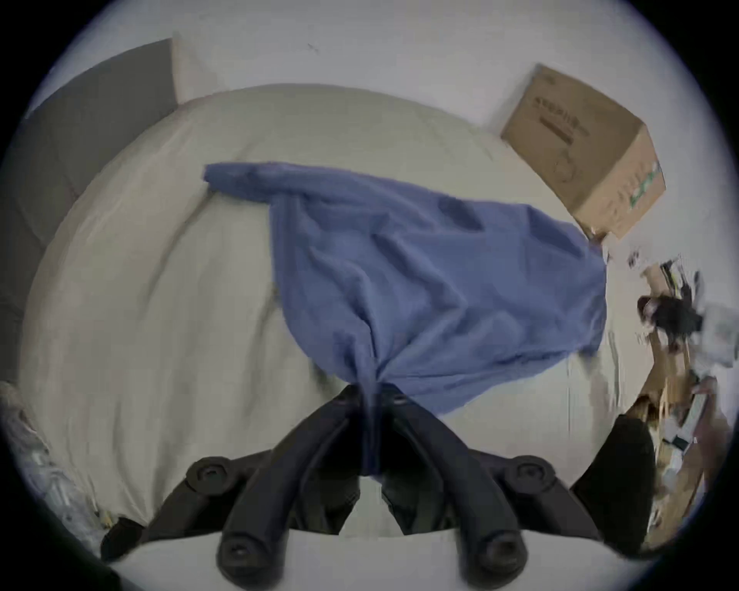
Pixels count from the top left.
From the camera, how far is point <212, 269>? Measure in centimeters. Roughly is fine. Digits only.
16
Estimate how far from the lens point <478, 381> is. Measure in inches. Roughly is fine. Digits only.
6
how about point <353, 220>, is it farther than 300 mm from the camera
No.
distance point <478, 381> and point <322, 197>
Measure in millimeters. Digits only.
213
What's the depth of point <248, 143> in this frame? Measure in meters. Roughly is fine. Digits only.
0.26
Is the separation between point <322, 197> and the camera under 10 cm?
No.
